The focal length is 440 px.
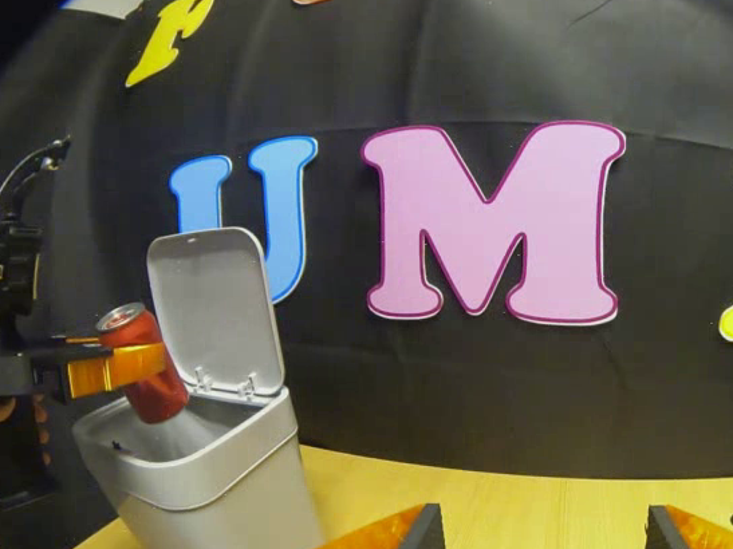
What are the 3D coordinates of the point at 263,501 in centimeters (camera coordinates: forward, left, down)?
(34.9, 11.9, 22.7)

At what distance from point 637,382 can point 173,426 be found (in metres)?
0.654

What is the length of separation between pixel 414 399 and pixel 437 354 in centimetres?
10.4

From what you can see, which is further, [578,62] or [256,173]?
[256,173]

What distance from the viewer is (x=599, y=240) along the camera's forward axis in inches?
18.44

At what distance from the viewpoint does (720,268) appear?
0.405 m

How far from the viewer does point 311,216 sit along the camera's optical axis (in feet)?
2.083

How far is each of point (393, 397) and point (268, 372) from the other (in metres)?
0.280

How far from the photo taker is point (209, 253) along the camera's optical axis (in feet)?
1.481

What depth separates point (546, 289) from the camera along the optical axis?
51.0 cm

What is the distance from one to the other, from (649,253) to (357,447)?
0.612 m

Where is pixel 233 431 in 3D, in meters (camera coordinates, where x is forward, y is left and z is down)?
(0.334, 0.124, 0.140)

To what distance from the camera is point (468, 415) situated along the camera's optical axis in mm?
610

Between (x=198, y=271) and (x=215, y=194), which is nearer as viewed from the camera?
(x=198, y=271)

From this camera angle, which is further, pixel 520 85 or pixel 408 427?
pixel 408 427

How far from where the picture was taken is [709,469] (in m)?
0.451

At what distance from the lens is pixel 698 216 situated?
40.9 cm
